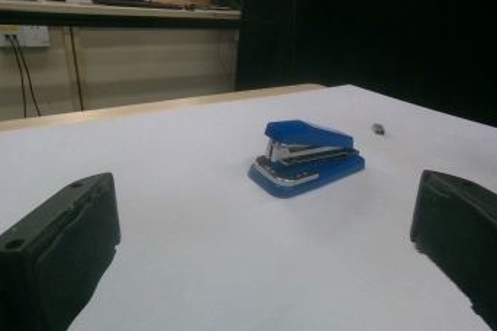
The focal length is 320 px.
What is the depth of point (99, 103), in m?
1.492
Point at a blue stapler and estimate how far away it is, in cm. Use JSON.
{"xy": [310, 157], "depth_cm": 31.7}
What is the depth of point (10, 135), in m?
0.353
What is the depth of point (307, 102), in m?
0.578
